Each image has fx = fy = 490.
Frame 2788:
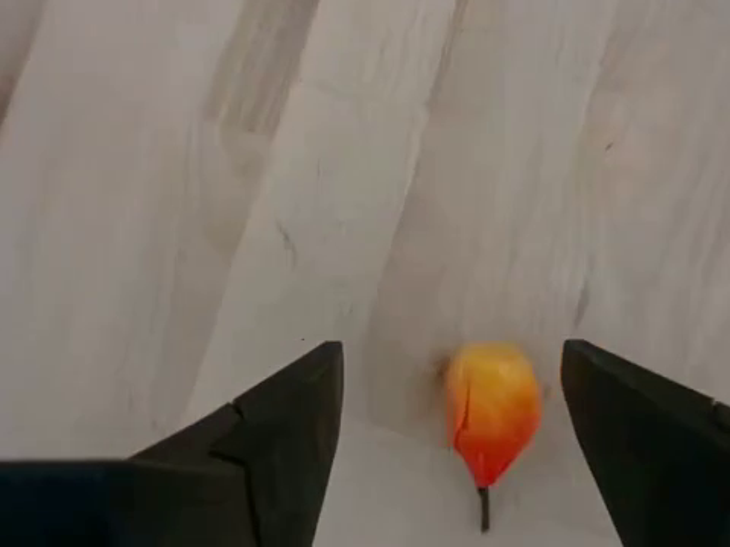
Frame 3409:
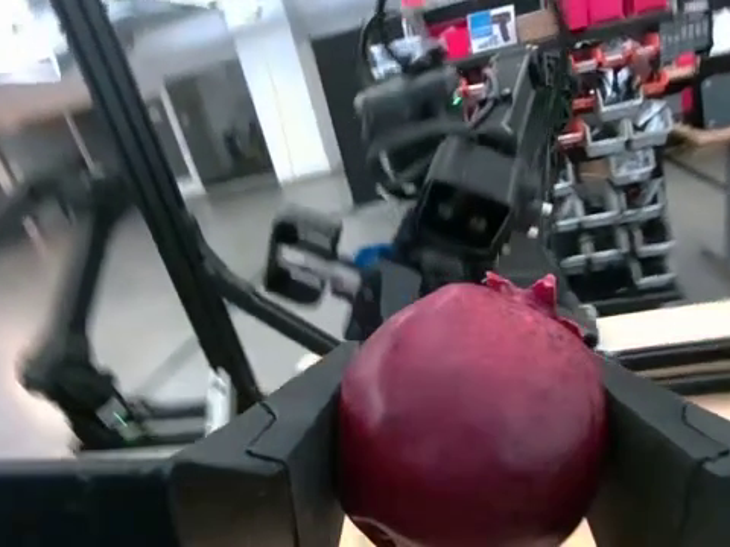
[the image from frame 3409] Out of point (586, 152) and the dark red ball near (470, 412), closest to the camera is the dark red ball near (470, 412).
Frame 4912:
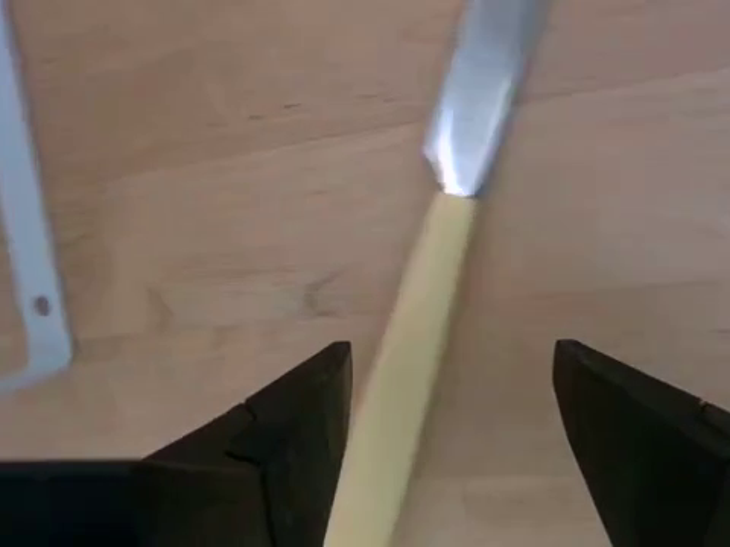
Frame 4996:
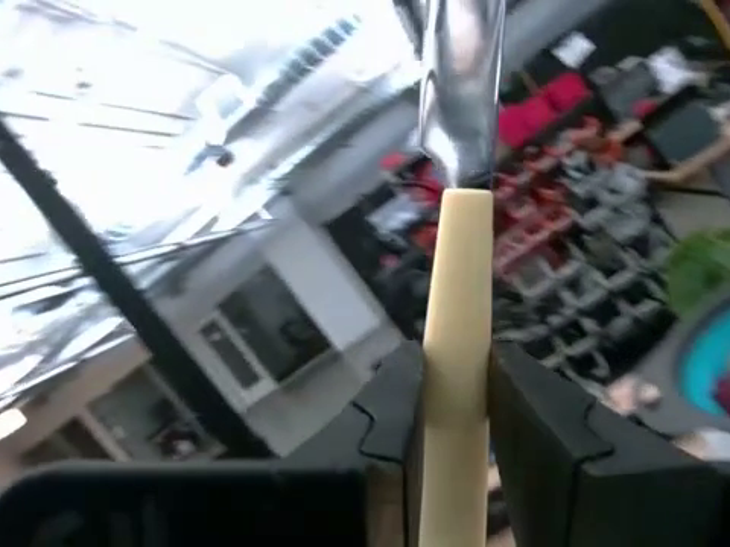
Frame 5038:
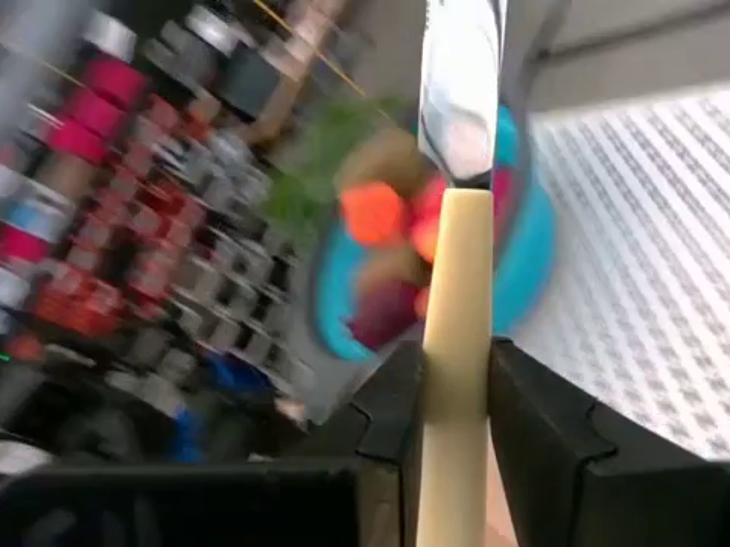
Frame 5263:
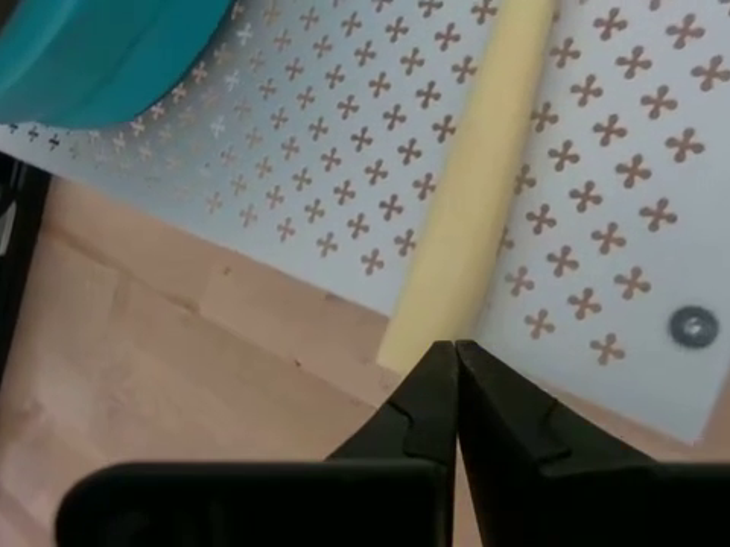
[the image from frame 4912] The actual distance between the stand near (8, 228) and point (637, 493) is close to 192 millimeters.
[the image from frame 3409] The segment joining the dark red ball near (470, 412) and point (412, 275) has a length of 179 millimeters.
